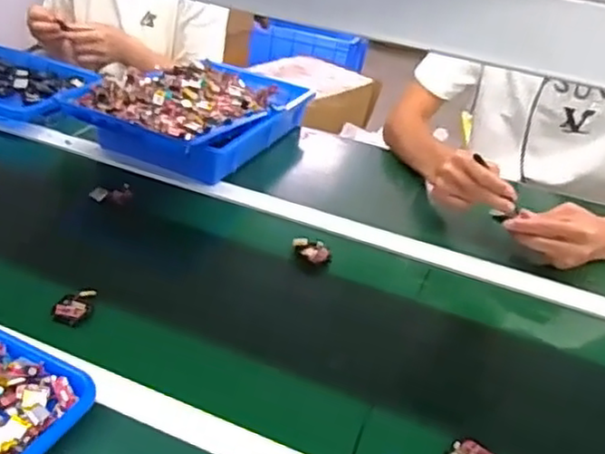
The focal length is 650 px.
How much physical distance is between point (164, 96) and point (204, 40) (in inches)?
16.62

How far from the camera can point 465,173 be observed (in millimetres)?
923

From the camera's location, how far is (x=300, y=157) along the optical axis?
1.200 meters

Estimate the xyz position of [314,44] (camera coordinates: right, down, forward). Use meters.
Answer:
(0.027, -0.724, 2.851)

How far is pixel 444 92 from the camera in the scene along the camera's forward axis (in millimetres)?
1141

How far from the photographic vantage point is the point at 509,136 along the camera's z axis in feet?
3.794

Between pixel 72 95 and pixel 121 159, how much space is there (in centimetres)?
11.4

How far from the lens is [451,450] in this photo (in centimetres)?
61.0

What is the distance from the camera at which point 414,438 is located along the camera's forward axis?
607mm

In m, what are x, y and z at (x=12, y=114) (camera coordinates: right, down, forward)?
(-0.471, -0.181, 1.033)

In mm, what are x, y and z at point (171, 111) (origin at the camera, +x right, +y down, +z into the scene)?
(-185, -156, 918)

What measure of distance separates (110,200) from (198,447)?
16.42 inches

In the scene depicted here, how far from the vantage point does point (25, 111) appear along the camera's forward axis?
104.2 centimetres

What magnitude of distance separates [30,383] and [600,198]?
2.991 ft

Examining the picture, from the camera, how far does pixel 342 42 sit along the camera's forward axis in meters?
2.799

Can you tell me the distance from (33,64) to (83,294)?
0.662m

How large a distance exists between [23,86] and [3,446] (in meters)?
0.767

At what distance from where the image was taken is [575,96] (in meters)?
1.093
